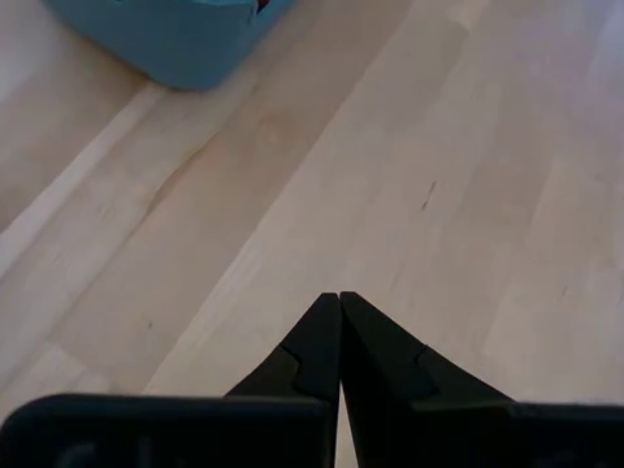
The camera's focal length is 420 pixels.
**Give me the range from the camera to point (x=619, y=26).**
0.370 meters.

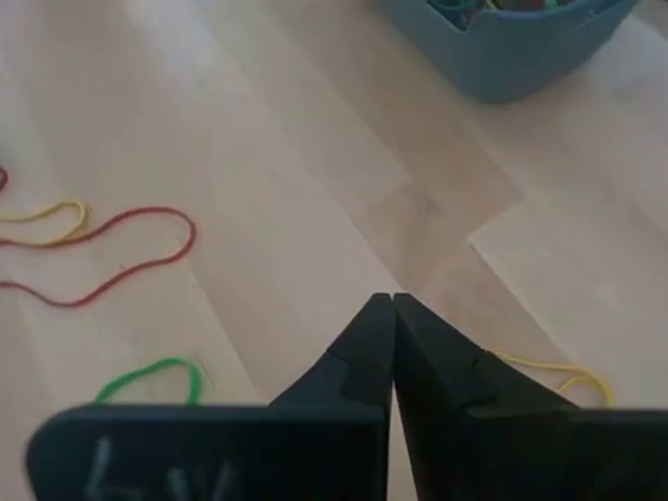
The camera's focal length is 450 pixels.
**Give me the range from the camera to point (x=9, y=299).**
0.261 meters.

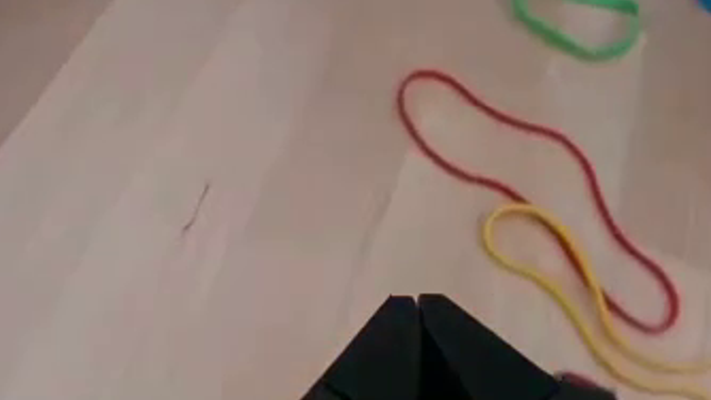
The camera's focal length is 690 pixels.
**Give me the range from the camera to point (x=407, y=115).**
0.302 meters.

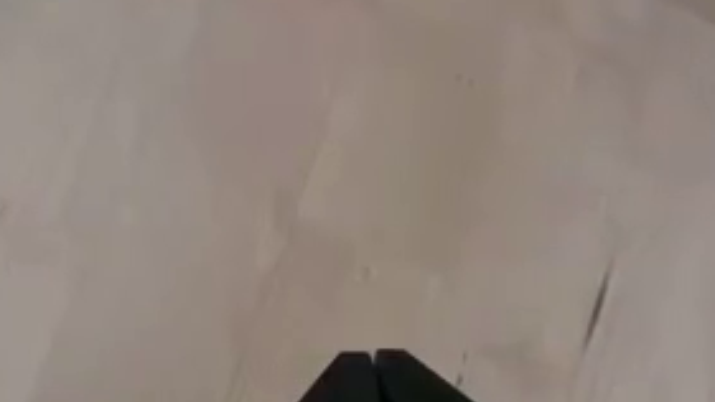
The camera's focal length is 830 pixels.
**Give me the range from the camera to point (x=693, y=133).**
0.298 meters.

